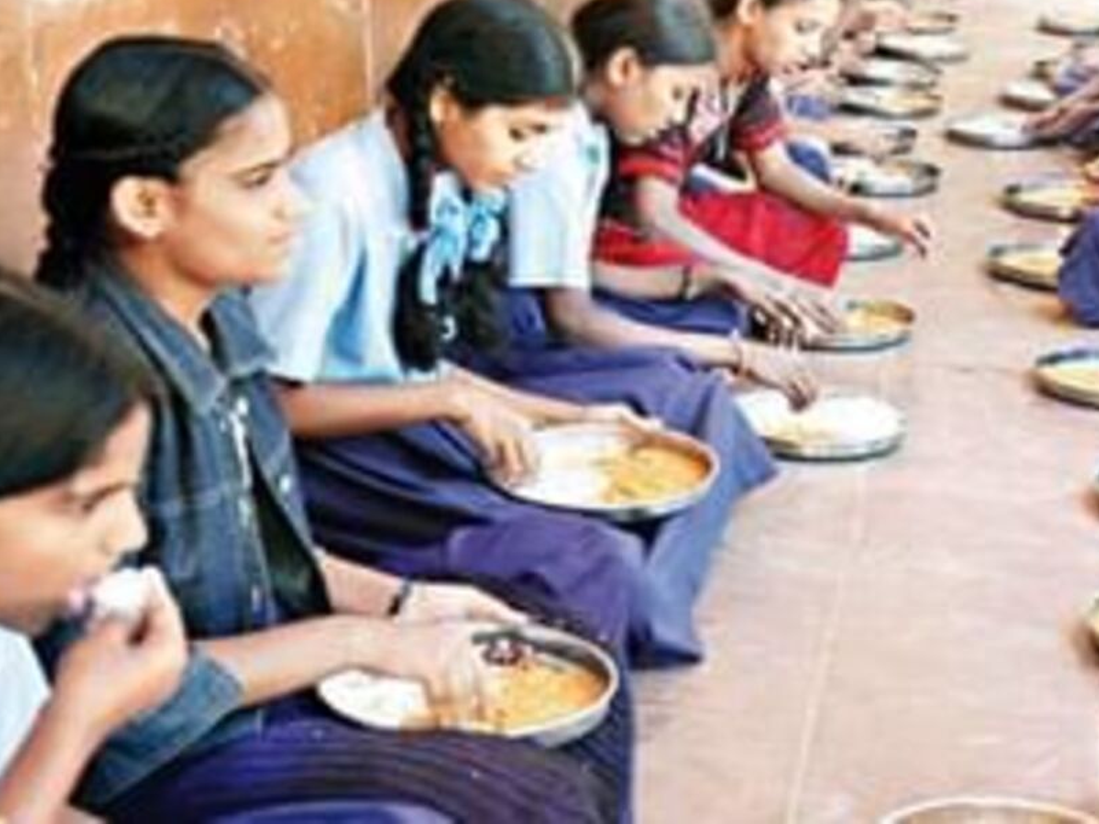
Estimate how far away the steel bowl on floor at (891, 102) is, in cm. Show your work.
Edges: (837, 101), (942, 105)
Real size ≈ 33.7 cm
Size in the image = √((942 - 837)² + (105 - 101)²) = 105 px
Focal length ≈ 2260 px
Distance from the camera = focal length · real size / size in the image = 2260 · 33.7 / 105 = 725.4 cm
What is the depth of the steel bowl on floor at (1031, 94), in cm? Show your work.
Edges: (1000, 89), (1056, 100)
Real size ≈ 19.1 cm
Size in the image = √((1056 - 1000)² + (100 - 89)²) = 57 px
Distance from the camera = focal length · real size / size in the image = 2260 · 19.1 / 57 = 757.3 cm
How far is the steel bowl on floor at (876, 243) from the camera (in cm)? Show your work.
Edges: (847, 246), (905, 247)
Real size ≈ 14.6 cm
Size in the image = √((905 - 847)² + (247 - 246)²) = 58 px
Distance from the camera = focal length · real size / size in the image = 2260 · 14.6 / 58 = 568.9 cm
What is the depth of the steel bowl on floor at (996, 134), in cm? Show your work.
Edges: (944, 134), (1032, 134)
Real size ≈ 27.3 cm
Size in the image = 1032 - 944 = 88 px
Distance from the camera = focal length · real size / size in the image = 2260 · 27.3 / 88 = 701.1 cm
